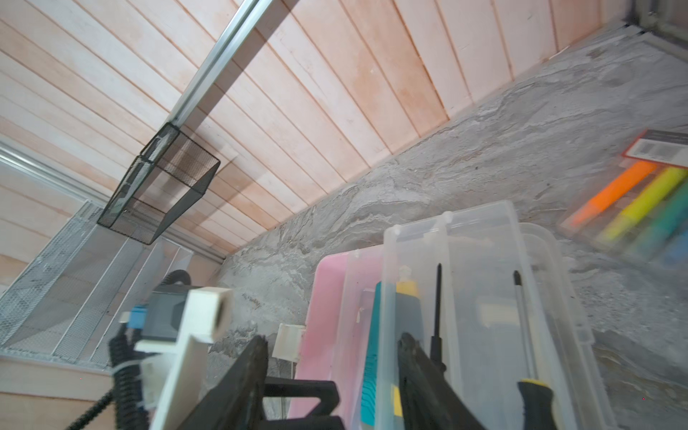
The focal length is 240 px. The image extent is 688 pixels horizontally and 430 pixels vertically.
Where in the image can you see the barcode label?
(657, 148)

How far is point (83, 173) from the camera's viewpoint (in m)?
0.71

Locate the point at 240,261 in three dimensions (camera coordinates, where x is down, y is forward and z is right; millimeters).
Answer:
(164, 830, -299)

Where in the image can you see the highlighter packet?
[632,212]

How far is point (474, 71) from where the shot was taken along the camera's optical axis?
1.483 ft

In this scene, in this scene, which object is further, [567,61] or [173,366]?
[567,61]

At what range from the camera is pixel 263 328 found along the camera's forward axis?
1.865 ft

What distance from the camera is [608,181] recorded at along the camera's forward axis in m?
0.28

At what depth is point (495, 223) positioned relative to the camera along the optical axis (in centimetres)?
21.7

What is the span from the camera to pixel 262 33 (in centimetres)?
44.2

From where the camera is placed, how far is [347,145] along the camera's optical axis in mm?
586

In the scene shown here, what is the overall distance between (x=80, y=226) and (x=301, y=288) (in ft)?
2.08

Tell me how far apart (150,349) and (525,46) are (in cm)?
63.4

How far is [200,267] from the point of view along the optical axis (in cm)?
92.1

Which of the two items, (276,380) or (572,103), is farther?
(572,103)

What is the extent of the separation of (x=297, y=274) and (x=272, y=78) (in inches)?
16.14

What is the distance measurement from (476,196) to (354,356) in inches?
11.83

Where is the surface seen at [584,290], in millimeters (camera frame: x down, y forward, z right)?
(76, 247, 265)

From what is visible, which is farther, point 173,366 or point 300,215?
point 300,215
